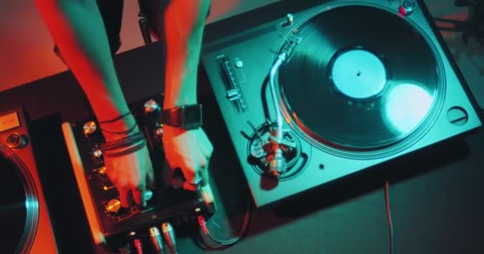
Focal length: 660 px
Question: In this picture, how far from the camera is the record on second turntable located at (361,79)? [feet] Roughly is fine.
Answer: 4

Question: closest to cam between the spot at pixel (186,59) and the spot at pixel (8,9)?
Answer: spot at pixel (186,59)

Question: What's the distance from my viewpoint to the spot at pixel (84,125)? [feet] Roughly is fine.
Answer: 4

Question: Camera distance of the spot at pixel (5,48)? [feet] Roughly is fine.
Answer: 5

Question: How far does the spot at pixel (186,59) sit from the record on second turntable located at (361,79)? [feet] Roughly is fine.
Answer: 1

